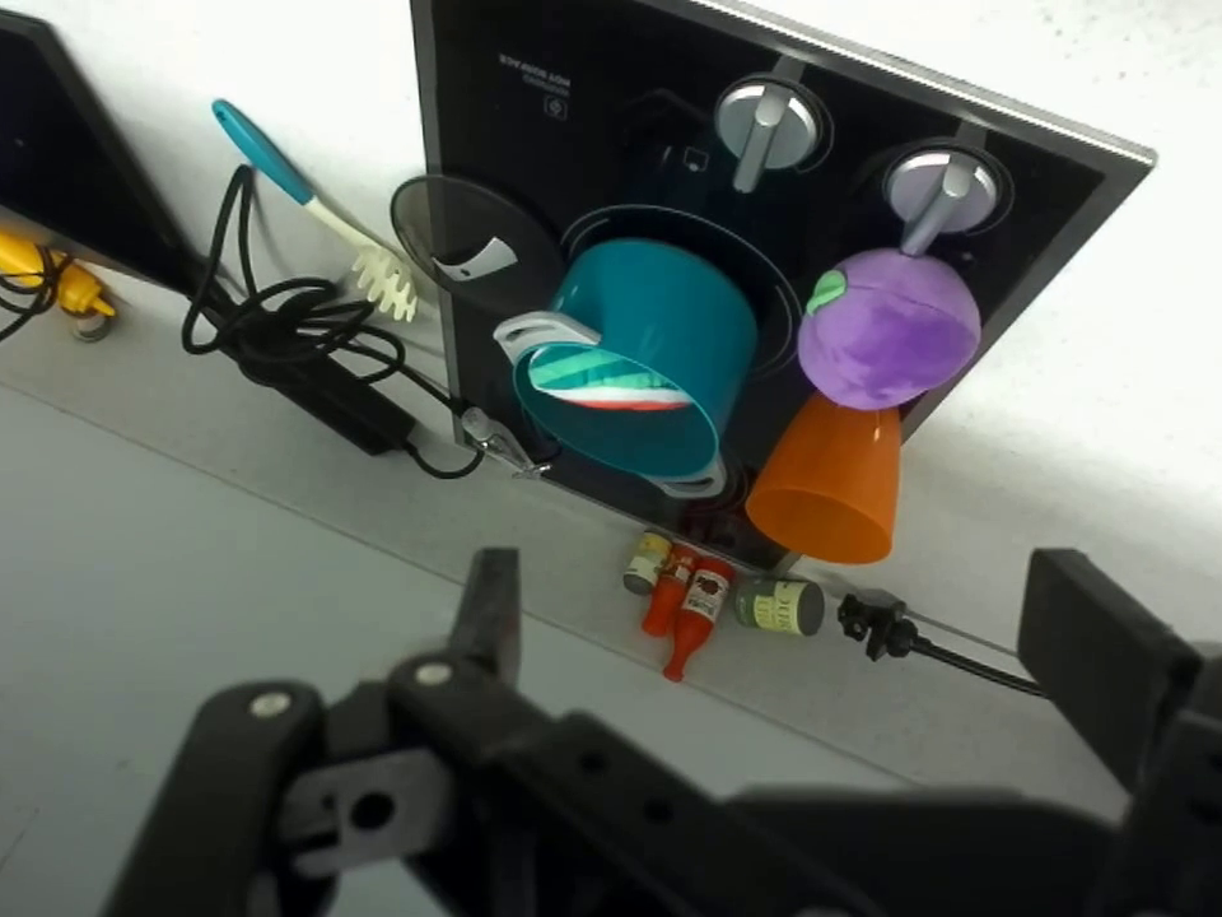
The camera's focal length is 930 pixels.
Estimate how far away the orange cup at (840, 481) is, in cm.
47.5
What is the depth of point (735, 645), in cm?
81.5
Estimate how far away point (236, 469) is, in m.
0.836
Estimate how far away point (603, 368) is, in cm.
44.0
